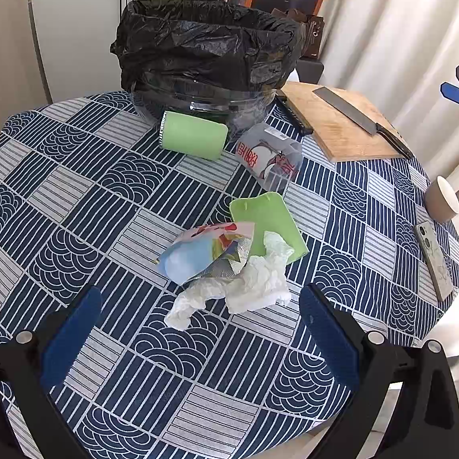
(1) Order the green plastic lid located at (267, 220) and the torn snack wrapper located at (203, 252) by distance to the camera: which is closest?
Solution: I'd say the torn snack wrapper.
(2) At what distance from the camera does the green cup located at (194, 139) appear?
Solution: Close to 29.9 centimetres.
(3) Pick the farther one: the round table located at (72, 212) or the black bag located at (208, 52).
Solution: The round table is the farther one.
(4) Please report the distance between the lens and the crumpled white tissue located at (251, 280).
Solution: The camera is 20.8 centimetres from the crumpled white tissue located at (251, 280).
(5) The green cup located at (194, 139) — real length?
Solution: around 8.6 centimetres
